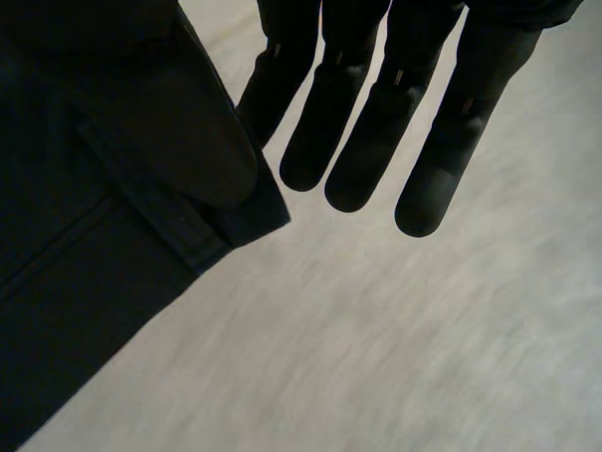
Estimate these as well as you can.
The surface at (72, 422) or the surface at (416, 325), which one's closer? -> The surface at (72, 422).
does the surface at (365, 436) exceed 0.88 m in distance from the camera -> No.
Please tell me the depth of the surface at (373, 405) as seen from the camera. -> 0.593 m.
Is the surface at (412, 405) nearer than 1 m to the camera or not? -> Yes.
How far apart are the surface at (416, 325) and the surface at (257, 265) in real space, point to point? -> 0.274 m.
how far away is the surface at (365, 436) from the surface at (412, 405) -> 0.087 m.
